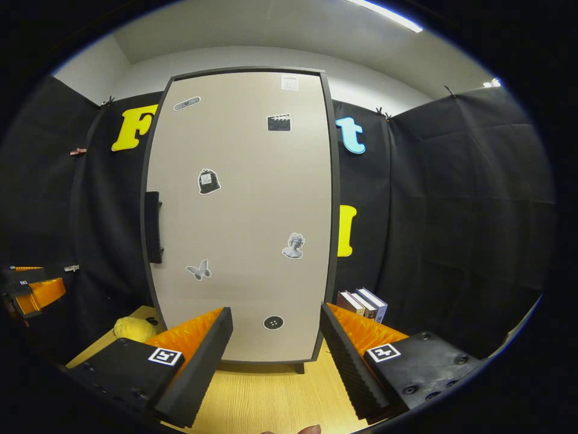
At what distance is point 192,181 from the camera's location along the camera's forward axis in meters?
0.257

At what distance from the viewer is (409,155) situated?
0.860m

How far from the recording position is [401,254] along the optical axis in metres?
0.867

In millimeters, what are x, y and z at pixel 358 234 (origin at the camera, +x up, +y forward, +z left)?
(-95, 918, -351)

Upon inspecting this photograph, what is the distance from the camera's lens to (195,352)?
2.66 inches

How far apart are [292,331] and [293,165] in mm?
314

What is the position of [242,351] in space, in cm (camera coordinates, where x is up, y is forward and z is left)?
(-28.1, 26.7, 7.9)

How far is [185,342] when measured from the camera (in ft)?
0.248

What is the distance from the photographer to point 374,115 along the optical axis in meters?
0.995

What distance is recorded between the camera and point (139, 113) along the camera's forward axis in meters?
0.620

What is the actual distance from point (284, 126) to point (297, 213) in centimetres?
16.1

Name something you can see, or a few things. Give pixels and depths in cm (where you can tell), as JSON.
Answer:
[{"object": "handle", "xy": [152, 226], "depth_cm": 23.0}, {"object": "cabinet door", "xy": [246, 228], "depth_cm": 26.9}, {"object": "wooden desk", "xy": [257, 404]}]

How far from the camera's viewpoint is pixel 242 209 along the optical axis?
0.881ft

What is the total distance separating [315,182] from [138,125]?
95.9 centimetres

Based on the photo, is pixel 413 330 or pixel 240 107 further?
pixel 413 330

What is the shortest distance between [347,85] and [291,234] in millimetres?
1336

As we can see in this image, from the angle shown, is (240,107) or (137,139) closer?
(240,107)

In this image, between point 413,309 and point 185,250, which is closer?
point 185,250
